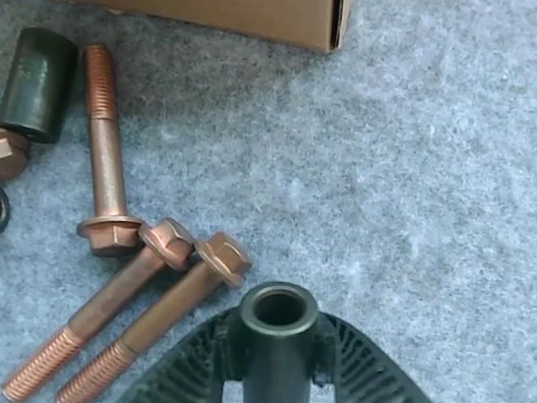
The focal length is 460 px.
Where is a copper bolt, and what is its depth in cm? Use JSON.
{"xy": [225, 264], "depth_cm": 14.3}
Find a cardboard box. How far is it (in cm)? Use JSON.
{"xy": [306, 20], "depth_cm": 15.4}
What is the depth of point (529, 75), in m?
0.164
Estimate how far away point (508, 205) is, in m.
0.157
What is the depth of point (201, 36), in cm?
16.9
